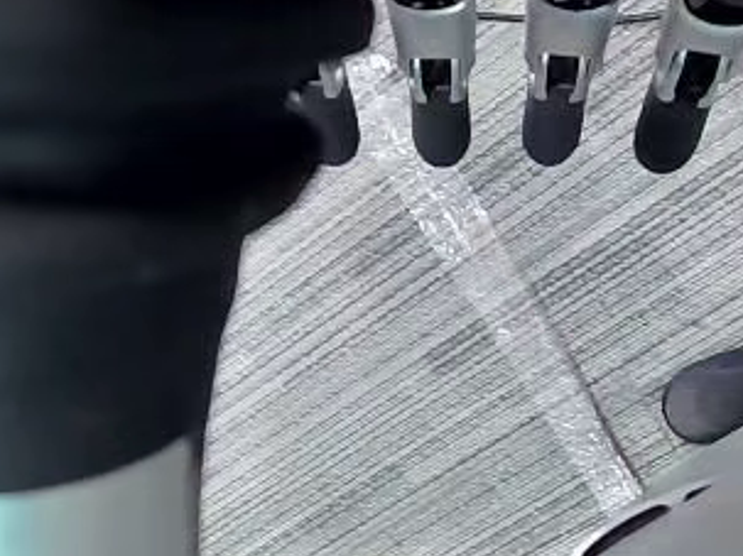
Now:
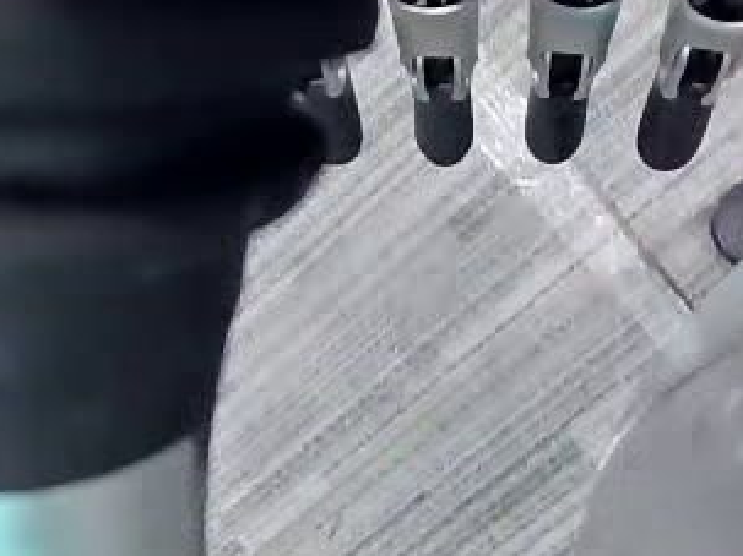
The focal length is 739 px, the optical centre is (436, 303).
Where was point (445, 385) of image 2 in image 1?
[404, 507]
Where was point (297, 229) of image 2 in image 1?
[291, 339]
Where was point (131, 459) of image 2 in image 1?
on the gripper
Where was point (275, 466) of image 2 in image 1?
[246, 552]
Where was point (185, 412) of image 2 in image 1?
on the gripper
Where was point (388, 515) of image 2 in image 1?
out of view
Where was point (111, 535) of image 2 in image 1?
on the gripper
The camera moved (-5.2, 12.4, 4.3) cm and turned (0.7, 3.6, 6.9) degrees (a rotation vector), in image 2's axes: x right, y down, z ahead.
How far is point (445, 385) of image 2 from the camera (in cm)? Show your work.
In image 1: (404, 507)
Lens distortion: small
Corrected for the turn = (404, 507) rotated by (-0.7, -3.6, -6.9) degrees = (383, 523)
Shift in y = 523 - 385 = 138 px
Pixels from centre = 523 - 303 = 220 px
Depth = (focal length · move down - pixels from centre · move ahead) / shift = (739 · 12.4 - 220 · 4.3) / 138 = (9163.6 - 946) / 138 = 8217.6 / 138 = 59.5 cm
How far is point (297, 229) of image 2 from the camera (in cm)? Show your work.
In image 1: (291, 339)
Lens distortion: small
Corrected for the turn = (291, 339) rotated by (-0.7, -3.6, -6.9) degrees = (248, 369)
Shift in y = 369 - 229 = 140 px
Pixels from centre = 369 - 303 = 66 px
Depth = (focal length · move down - pixels from centre · move ahead) / shift = (739 · 12.4 - 66 · 4.3) / 140 = (9163.6 - 283.8) / 140 = 8879.8 / 140 = 63.4 cm
